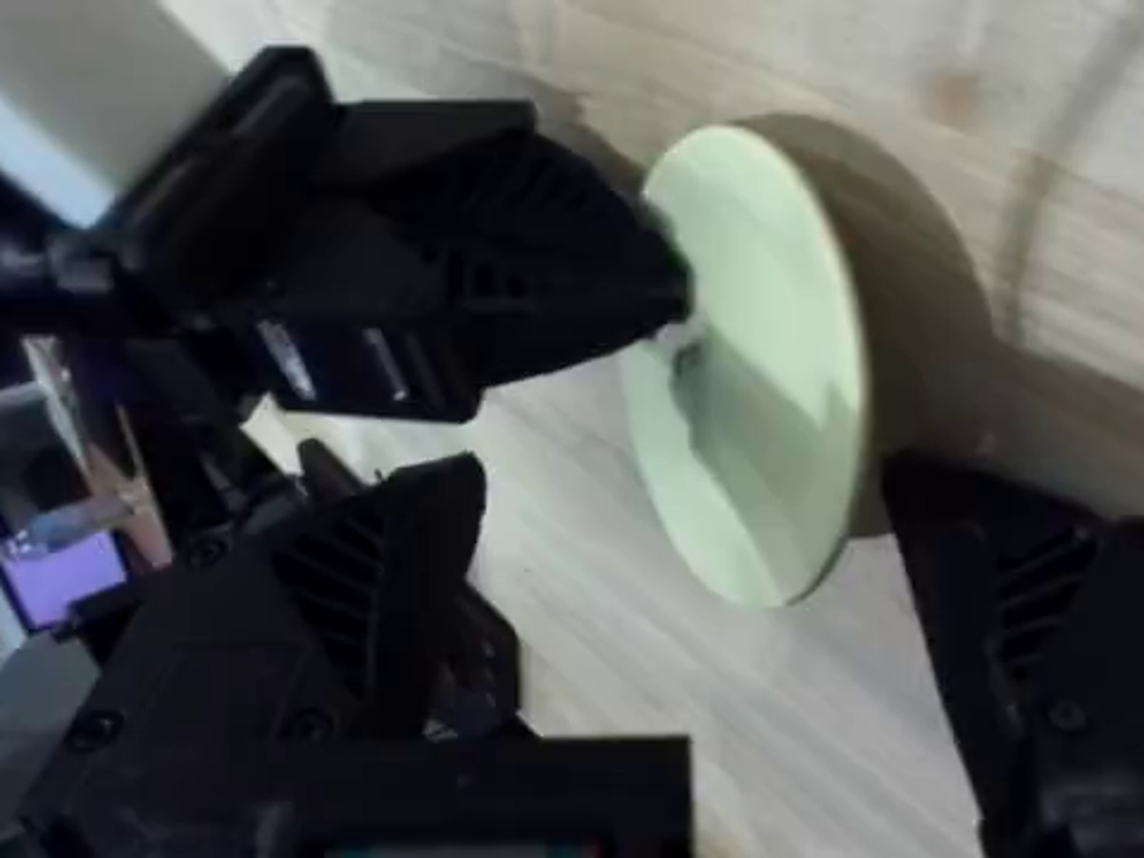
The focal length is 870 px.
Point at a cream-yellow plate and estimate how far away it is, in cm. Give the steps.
Position in the image: (749, 380)
Edges: (745, 129), (745, 601)
Span in pixels = 601 - 129 = 472 px
True span ≈ 11.0 cm
Depth = focal length · true span / span in pixels = 870 · 11.0 / 472 = 20.3 cm
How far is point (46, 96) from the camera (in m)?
0.185
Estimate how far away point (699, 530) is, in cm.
23.5
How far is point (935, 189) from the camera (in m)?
0.179
